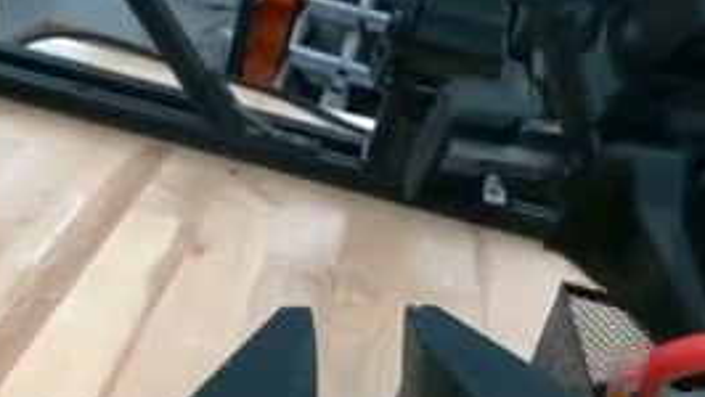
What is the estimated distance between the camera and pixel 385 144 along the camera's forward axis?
0.66 m

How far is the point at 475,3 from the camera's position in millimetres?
595

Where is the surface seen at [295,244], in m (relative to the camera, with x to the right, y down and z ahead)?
(-0.038, 0.030, 0.552)

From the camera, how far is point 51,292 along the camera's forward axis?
1.424 feet

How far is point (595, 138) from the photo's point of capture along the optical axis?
304 millimetres

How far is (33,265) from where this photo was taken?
0.45 metres

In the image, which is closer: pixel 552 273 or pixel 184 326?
pixel 184 326

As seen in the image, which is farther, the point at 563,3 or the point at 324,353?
the point at 324,353

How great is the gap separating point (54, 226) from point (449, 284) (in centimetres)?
25.0

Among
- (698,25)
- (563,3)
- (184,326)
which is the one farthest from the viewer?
(184,326)

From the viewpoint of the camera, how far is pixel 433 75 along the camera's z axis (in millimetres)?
618

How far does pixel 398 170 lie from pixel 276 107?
151 millimetres

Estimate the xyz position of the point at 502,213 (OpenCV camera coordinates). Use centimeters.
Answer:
(11.0, 1.1, 65.6)

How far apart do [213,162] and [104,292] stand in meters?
0.20

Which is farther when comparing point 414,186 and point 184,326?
point 184,326

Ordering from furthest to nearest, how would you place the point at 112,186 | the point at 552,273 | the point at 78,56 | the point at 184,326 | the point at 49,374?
1. the point at 78,56
2. the point at 552,273
3. the point at 112,186
4. the point at 184,326
5. the point at 49,374

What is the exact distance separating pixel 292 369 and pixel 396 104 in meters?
0.57

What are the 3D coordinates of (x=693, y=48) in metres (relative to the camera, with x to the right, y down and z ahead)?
(0.112, -0.050, 0.296)

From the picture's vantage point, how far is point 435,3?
0.60 metres

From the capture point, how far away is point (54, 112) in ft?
2.10

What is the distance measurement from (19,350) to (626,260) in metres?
0.27

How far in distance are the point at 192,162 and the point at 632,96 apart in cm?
38.2

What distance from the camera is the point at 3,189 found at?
0.51 meters
